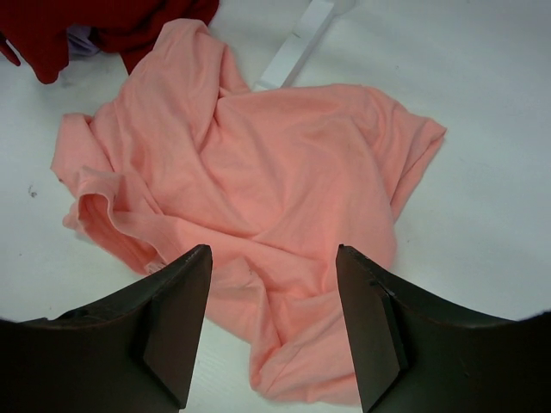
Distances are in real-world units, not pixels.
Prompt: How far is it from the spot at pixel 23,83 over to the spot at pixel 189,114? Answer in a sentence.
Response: It comes to 10.6 inches.

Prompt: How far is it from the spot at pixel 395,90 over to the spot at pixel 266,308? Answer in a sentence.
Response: It comes to 11.5 inches.

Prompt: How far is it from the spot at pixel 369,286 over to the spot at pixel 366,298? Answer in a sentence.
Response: It comes to 0.2 inches.

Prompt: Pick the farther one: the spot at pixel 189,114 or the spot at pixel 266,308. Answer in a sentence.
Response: The spot at pixel 189,114, it's more distant.

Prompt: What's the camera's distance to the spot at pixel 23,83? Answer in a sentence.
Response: Its depth is about 18.4 inches.

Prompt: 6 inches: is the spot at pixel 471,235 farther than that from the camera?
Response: Yes.

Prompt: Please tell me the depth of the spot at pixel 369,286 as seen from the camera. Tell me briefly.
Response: About 3.9 inches from the camera.

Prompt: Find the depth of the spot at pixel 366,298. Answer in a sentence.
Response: The camera is 4.0 inches from the spot at pixel 366,298.

